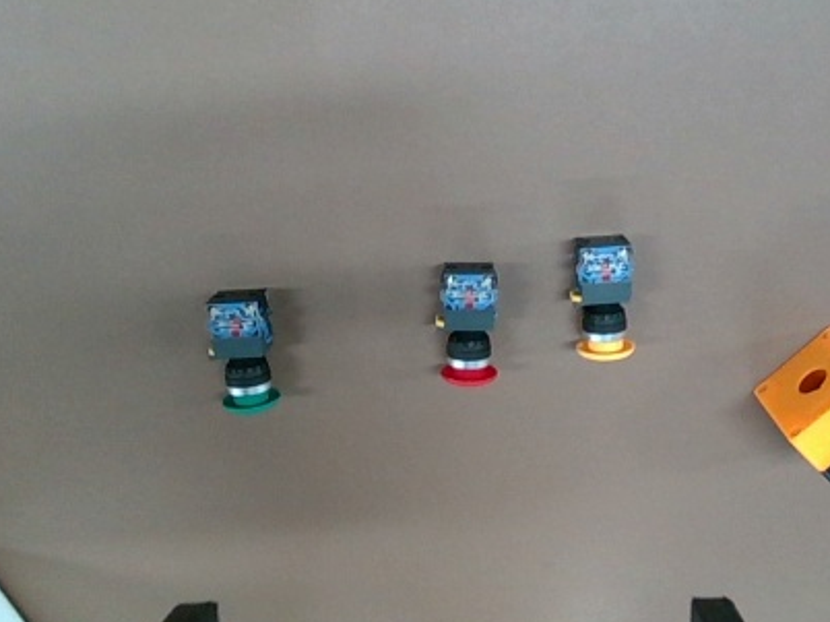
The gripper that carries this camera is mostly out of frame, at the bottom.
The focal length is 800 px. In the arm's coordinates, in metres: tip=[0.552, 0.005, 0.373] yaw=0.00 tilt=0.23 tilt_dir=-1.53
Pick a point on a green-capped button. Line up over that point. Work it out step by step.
Green-capped button: at (242, 348)
Where the gripper would land: (478, 216)
Error right in the picture ≈ -0.152 m
Error up in the picture ≈ -0.075 m
Picture right, in the arm's axes = (cos(yaw), sin(yaw)) = (cos(0.00), sin(0.00)) = (1.000, 0.000)
Picture up, in the arm's axes = (-sin(yaw), cos(yaw)) = (0.000, 1.000)
Move = error right × picture right + error up × picture up = -0.152 × (1.000, 0.000) + (-0.075) × (0.000, 1.000) = (-0.152, -0.075) m
Goal = tip + move = (0.552, 0.005) + (-0.152, -0.075) = (0.400, -0.070) m
Length of the move = √((-0.152)² + (-0.075)²) = 0.169 m
Lined up already (within 0.02 m)? 0.169 ≥ 0.02, so no
